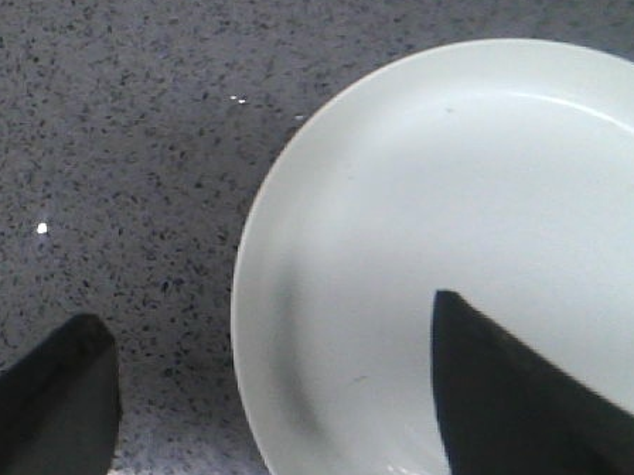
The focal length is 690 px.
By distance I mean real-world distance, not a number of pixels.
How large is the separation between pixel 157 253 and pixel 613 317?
0.15 m

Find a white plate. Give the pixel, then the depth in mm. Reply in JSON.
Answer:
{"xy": [496, 259], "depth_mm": 242}

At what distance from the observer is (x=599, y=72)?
0.790 ft

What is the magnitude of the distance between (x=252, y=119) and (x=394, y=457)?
0.413ft

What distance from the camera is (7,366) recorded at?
9.27 inches

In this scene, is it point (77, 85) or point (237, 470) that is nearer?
point (237, 470)

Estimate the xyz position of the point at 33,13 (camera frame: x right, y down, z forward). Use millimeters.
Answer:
(-111, -87, 261)

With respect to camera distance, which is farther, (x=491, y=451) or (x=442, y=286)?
(x=442, y=286)

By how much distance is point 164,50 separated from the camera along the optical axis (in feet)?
0.85

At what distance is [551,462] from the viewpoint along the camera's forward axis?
8.4 centimetres

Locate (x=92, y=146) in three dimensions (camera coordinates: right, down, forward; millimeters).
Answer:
(-83, -34, 251)

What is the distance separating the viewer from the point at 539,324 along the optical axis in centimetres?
23.8

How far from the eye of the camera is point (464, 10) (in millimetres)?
263

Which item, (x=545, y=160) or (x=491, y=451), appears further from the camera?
(x=545, y=160)

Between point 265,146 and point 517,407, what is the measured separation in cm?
17.5

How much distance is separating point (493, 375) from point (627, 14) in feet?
0.70

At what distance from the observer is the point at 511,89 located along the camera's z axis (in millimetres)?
249

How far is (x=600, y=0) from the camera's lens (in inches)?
10.40
